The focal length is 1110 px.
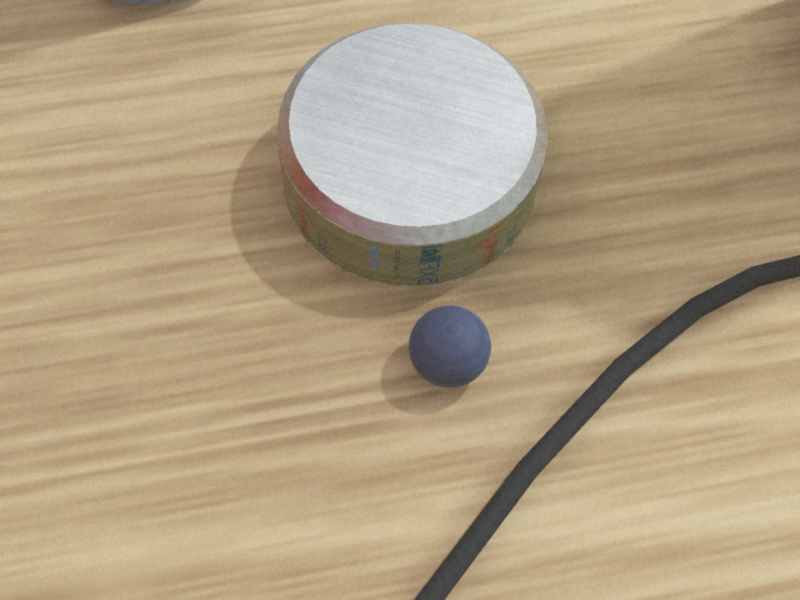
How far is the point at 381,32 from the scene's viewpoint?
0.360 meters

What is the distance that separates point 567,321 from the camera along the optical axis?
35.3 centimetres

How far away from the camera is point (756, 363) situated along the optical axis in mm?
349

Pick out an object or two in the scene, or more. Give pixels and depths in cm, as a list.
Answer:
- can (411,153): 33.9 cm

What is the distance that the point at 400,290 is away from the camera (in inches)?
14.04

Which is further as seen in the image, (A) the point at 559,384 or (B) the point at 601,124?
(B) the point at 601,124

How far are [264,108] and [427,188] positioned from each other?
8.5 cm

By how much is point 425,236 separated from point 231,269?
0.070 meters

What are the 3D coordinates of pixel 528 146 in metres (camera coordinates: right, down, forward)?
(0.040, -0.047, 0.341)

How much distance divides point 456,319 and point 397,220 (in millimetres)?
34

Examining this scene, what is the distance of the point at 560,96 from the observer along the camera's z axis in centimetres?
39.4

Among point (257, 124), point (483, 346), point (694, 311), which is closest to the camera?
point (483, 346)

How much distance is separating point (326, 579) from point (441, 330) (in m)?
0.078

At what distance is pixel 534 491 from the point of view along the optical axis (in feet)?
1.075

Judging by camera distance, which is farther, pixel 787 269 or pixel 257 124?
pixel 257 124

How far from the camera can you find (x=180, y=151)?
37.9 cm

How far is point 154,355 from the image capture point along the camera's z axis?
0.344 m

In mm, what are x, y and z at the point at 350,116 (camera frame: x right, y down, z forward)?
(-15, -57, 344)
